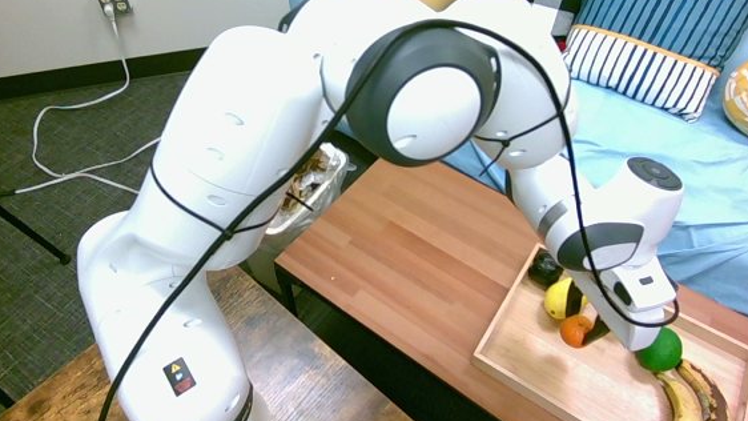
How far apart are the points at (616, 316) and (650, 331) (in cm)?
4.7
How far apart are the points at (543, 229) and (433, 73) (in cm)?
39.6
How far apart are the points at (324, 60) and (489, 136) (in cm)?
18.2
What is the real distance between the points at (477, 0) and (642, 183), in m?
0.34
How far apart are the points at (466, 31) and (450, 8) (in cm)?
3.9
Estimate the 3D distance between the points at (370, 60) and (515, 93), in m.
0.16
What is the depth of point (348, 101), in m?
0.37
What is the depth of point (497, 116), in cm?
46.8
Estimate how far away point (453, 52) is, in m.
0.36
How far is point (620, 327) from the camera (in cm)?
73.7
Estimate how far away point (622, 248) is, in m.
0.64
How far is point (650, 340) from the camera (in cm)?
71.6
